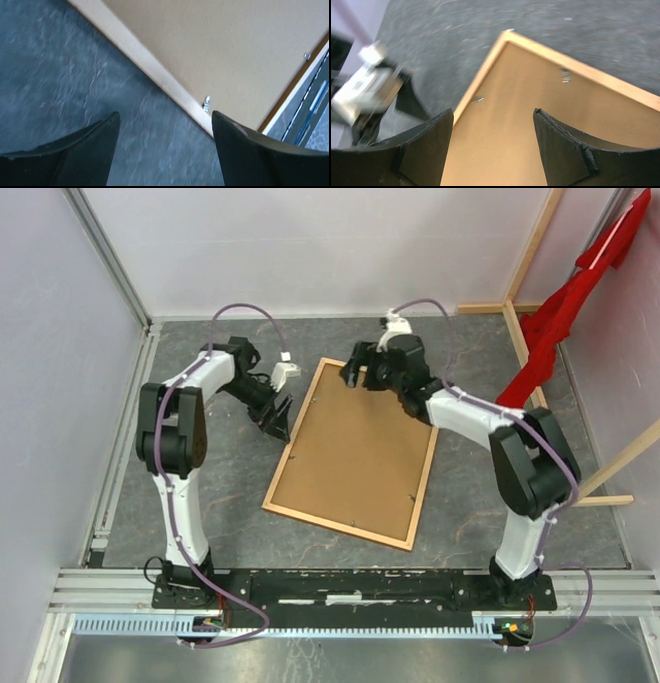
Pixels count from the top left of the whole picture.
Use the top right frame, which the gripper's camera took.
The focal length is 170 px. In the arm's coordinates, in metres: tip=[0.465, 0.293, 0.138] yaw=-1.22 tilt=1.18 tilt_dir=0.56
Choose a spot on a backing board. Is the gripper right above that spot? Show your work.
Backing board: at (517, 116)
Going straight down, the gripper lands at: (528, 121)
Offset right in the image: about -0.017 m
Offset up in the image: about 0.008 m
Image right, in the arm's axes = (cos(yaw), sin(yaw)) = (cos(-1.22), sin(-1.22)) = (0.344, -0.939)
Image up, in the arm's axes = (-sin(yaw), cos(yaw)) = (0.939, 0.344)
Move = offset right * image right + offset up * image up = -0.017 * (0.344, -0.939) + 0.008 * (0.939, 0.344) = (0.002, 0.019) m
Target = tip + move = (0.465, 0.293) + (0.002, 0.019) = (0.467, 0.312) m
Length of the move = sqrt(0.002^2 + 0.019^2) = 0.019 m
Lined up (within 0.02 m)? 0.019 < 0.02, so yes
